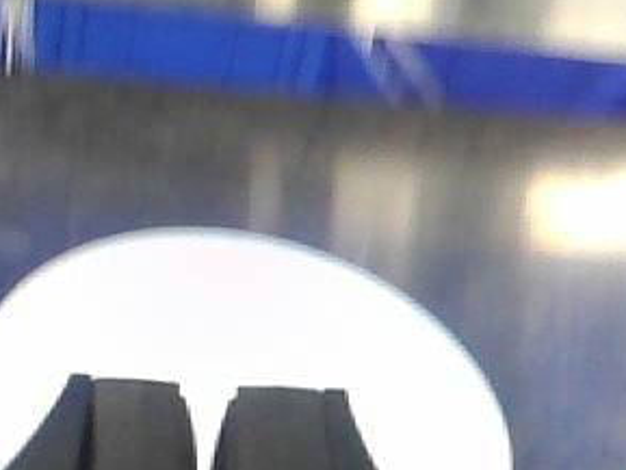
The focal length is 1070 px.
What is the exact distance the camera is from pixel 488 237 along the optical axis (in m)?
0.532

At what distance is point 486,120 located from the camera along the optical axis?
0.628 meters

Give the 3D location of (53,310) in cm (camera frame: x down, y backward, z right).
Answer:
(2.9, -39.7, -9.8)

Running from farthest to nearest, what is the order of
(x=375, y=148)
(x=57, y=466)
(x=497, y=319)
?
(x=375, y=148), (x=497, y=319), (x=57, y=466)

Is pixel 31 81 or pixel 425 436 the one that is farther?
pixel 31 81

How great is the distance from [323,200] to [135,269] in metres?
0.126

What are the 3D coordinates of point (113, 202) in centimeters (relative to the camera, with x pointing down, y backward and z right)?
(-1.5, -48.4, -9.1)

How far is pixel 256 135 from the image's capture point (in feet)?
1.843

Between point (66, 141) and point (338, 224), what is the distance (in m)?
0.140

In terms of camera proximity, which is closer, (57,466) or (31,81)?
(57,466)

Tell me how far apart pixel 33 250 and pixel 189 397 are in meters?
0.106

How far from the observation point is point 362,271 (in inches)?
19.03

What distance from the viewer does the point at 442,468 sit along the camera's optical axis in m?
0.392

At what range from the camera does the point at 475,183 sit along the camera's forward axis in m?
0.571

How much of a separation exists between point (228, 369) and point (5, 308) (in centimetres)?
9.1

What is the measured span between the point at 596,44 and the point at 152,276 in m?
0.341

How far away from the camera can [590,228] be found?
0.558 m

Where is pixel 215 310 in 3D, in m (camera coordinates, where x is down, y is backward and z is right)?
(0.031, -0.429, -0.039)

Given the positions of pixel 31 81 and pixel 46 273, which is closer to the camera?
pixel 46 273

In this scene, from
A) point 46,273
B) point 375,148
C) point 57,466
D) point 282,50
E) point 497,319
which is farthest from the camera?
point 282,50

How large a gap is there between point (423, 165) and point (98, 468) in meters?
0.485

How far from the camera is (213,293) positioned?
43.7cm

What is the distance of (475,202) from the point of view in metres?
0.555
